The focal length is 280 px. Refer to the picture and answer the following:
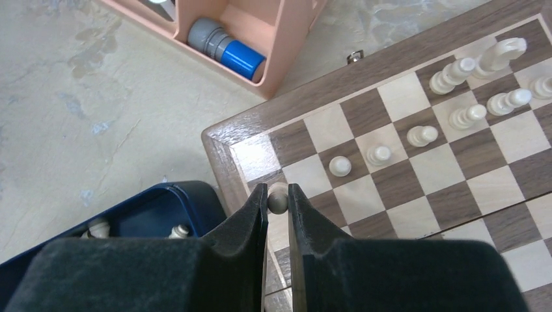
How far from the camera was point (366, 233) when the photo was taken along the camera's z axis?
0.21 meters

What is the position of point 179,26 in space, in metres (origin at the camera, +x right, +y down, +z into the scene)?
(-0.080, -0.105, 0.220)

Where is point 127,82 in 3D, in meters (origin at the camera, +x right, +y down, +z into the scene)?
(-0.151, -0.076, 0.274)

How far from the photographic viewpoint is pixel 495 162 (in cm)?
20.2

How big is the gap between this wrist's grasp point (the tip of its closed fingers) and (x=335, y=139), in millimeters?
88

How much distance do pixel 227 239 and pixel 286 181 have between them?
5.83 inches

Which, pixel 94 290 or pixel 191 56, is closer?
pixel 94 290

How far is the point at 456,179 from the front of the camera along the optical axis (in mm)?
205

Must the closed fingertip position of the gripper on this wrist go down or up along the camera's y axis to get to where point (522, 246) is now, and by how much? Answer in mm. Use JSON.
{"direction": "down", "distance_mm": 45}

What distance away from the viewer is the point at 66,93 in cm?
28.4

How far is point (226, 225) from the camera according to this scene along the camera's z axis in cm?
8.9

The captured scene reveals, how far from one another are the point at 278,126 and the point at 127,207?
0.14 meters

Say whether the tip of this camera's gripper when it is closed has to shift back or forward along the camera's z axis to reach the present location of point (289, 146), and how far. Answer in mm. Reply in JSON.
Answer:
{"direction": "forward", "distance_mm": 75}

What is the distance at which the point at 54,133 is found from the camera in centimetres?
28.4

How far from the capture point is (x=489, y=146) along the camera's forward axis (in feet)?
0.67

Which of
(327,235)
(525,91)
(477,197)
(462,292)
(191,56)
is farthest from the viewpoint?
(191,56)

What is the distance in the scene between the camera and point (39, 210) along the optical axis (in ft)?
0.93

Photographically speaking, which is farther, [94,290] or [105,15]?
[105,15]

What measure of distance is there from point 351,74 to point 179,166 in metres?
0.17

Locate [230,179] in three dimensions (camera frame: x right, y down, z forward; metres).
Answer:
(-0.042, 0.015, 0.230)

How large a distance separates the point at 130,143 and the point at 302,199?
8.72 inches

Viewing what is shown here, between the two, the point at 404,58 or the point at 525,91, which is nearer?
the point at 525,91

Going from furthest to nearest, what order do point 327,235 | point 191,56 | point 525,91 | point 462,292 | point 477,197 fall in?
1. point 191,56
2. point 477,197
3. point 525,91
4. point 327,235
5. point 462,292

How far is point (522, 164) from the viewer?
0.654 ft

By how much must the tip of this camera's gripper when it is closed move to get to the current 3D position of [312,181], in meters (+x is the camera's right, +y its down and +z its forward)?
(0.026, 0.001, 0.071)

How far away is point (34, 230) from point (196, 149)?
0.630 feet
